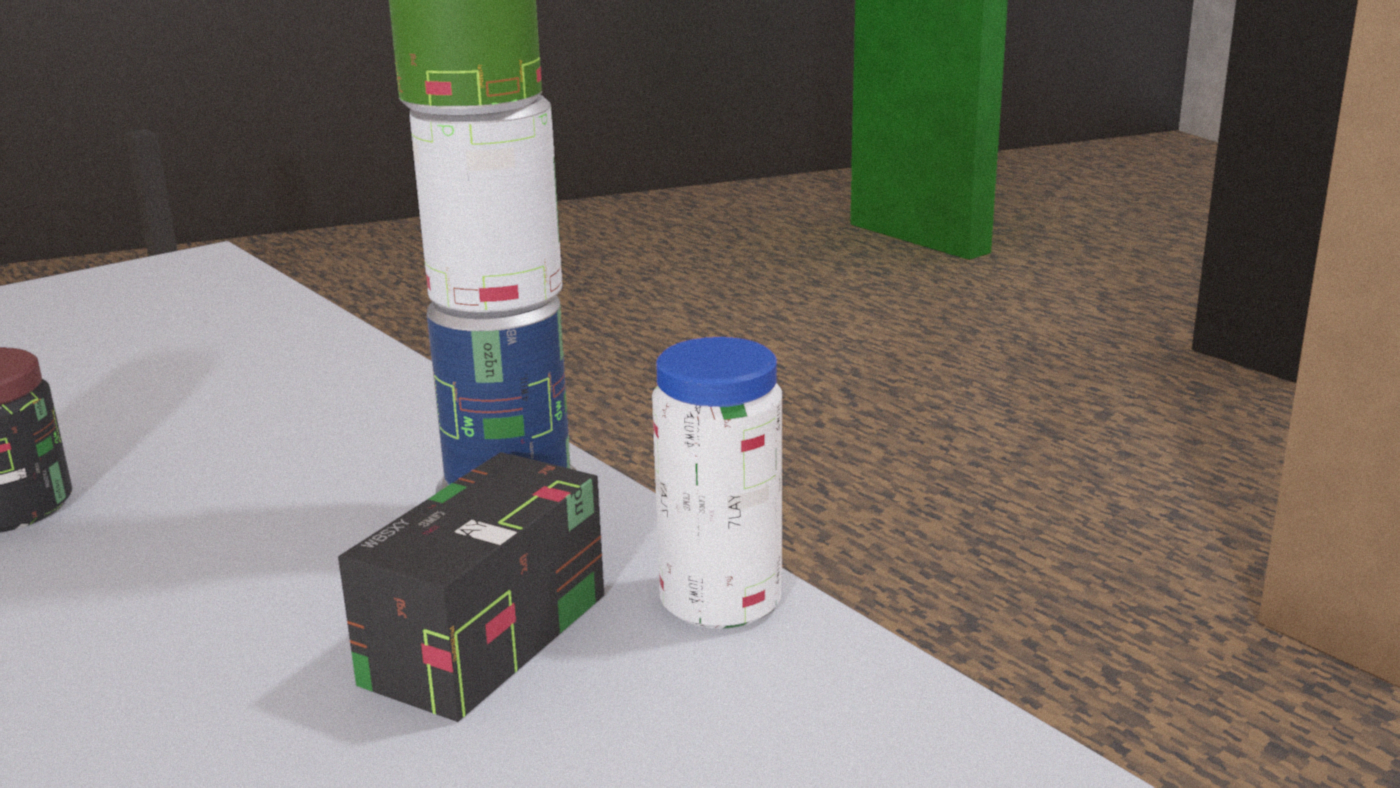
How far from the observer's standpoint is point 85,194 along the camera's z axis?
388.5 cm

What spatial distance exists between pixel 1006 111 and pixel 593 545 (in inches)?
172.59

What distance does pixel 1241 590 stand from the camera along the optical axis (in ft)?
7.07

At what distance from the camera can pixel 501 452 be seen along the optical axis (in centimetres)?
75.2

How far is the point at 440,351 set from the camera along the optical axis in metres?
0.76

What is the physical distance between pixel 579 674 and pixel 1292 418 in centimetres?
153.4

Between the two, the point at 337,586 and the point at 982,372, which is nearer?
the point at 337,586

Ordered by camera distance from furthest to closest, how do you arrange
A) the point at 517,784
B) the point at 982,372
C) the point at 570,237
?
the point at 570,237
the point at 982,372
the point at 517,784

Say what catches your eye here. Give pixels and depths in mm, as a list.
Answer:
- can [488,209]: 718 mm
- jar [718,480]: 682 mm

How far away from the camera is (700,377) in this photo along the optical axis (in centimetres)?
66.7

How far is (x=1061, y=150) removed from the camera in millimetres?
4866

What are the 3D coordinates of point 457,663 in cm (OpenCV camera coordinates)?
(-11.3, 12.5, 64.2)

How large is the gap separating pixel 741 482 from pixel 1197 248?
3405mm

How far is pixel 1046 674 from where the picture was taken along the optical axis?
1958mm

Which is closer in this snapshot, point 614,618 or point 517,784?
point 517,784

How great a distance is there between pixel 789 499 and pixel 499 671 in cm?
181.2

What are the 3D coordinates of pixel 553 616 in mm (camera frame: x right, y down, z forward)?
(-75, 114, 710)

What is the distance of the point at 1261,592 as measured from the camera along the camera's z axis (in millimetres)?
2147
